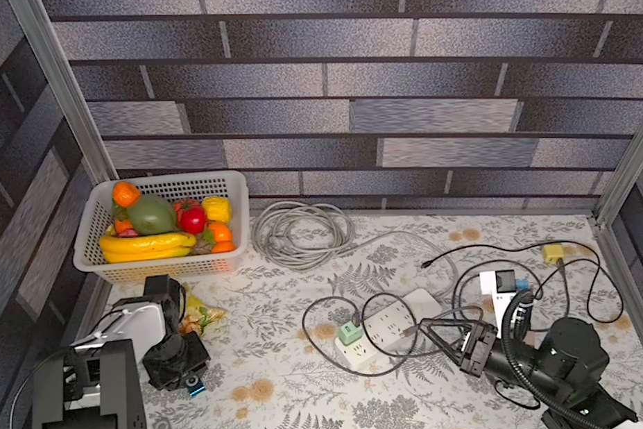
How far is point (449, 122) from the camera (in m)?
1.093
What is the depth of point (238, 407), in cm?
92.7
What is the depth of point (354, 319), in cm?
93.5
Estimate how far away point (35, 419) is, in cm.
48.8
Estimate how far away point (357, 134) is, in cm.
111.0
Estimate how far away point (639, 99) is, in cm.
104.5
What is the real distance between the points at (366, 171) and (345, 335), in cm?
42.9
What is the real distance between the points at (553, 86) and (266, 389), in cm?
83.4
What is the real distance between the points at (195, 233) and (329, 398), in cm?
47.6
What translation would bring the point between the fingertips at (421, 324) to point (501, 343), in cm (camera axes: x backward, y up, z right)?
5.3, -1.8, 9.8
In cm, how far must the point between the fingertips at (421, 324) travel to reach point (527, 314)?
14.5
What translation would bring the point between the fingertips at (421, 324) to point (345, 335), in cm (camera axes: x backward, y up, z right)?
-22.6, -5.0, -10.7
